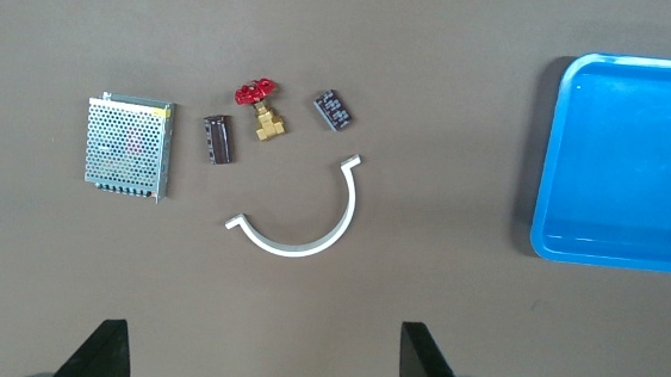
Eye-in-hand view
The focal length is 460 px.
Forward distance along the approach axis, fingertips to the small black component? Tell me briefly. 43.0 centimetres along the approach axis.
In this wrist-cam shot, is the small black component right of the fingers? yes
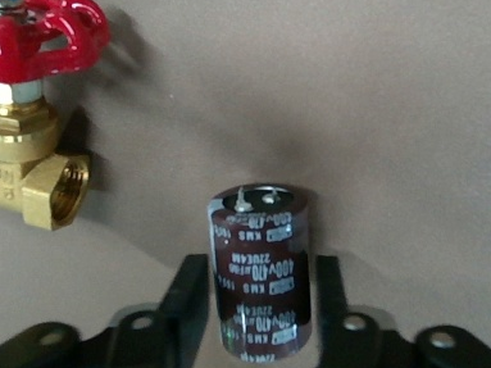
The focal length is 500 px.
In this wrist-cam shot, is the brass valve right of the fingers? no
